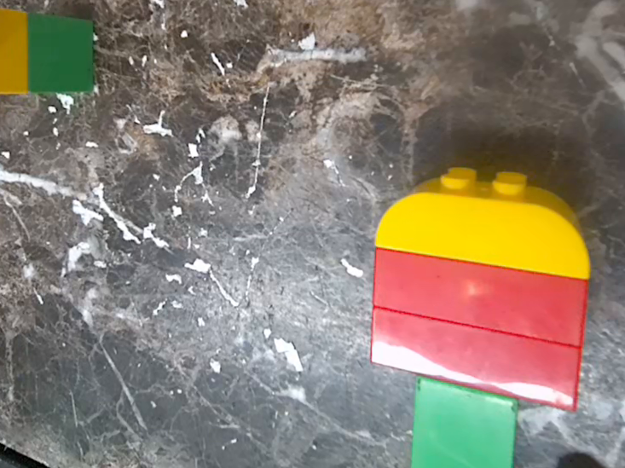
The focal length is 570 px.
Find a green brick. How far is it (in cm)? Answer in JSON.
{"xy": [461, 420], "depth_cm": 18.6}
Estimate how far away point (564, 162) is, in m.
0.194
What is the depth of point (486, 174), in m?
0.205
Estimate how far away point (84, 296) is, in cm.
29.5
